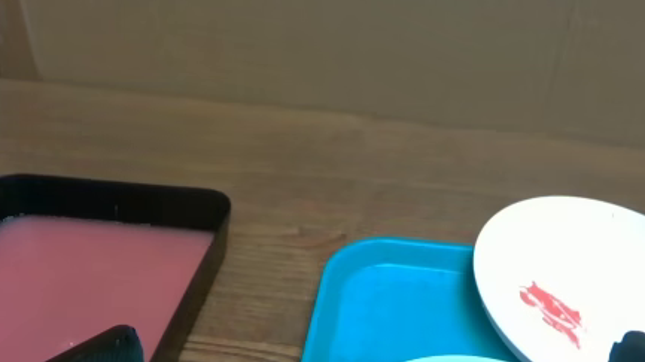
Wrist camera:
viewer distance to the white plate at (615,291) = 330 mm
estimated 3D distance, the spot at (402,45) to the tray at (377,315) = 360 mm
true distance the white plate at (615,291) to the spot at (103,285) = 359 mm
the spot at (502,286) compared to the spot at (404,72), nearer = the spot at (502,286)
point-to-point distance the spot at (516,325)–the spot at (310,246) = 165 mm
